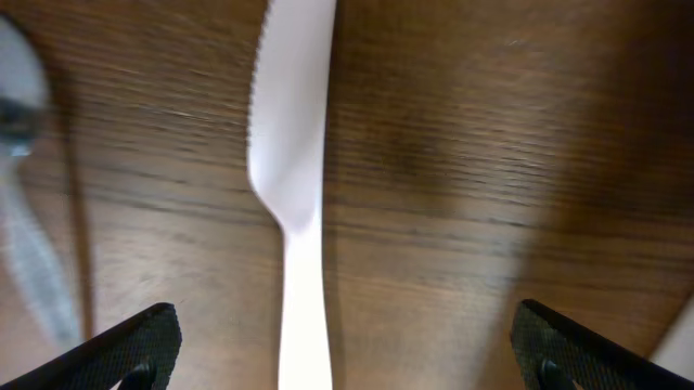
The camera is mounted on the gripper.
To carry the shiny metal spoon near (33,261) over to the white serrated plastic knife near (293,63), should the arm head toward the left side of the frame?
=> no
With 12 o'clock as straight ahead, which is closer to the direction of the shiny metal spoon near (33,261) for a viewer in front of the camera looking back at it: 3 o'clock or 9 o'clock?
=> 3 o'clock
